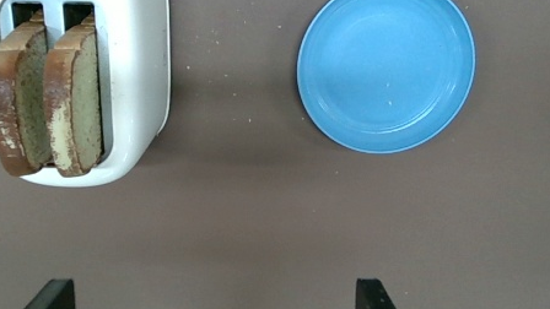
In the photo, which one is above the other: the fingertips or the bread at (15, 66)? The bread at (15, 66).
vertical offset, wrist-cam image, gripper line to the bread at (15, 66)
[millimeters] Up: 77 mm.
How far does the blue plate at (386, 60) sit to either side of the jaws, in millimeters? Right: 170 mm.
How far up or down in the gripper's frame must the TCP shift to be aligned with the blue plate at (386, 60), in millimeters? Up: 84 mm.
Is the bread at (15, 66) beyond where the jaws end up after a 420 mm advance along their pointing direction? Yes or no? No.
